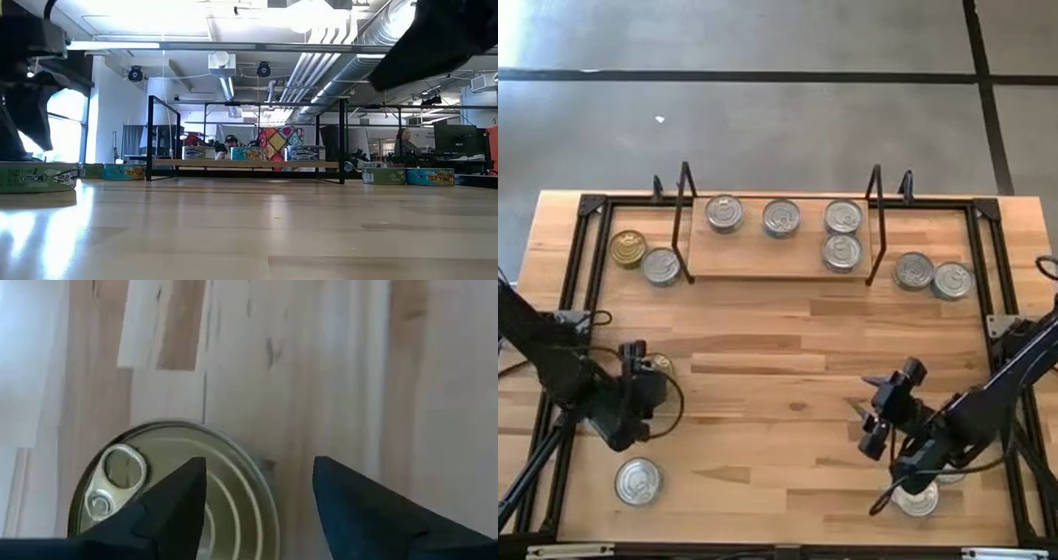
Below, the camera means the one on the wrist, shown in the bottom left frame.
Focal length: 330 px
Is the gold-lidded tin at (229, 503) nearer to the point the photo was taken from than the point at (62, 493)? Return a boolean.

True

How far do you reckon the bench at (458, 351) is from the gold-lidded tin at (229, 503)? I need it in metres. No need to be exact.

Approximately 0.12 metres

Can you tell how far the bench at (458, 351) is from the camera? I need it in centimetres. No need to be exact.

Approximately 14 centimetres

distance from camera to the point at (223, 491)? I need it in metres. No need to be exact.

Approximately 0.13 metres

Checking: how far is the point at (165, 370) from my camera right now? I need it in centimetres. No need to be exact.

Approximately 17 centimetres

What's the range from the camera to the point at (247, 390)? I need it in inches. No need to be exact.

Approximately 6 inches

